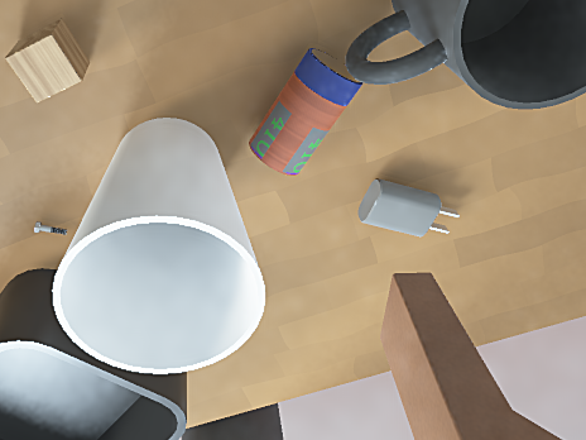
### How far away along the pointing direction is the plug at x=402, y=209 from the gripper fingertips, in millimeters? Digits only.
191

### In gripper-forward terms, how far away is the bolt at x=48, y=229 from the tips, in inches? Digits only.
7.8

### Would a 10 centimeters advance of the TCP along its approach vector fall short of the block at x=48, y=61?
yes

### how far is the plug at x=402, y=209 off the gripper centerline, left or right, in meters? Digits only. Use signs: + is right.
0.131

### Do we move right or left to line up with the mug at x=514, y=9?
right

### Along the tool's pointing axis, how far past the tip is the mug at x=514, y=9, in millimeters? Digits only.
207

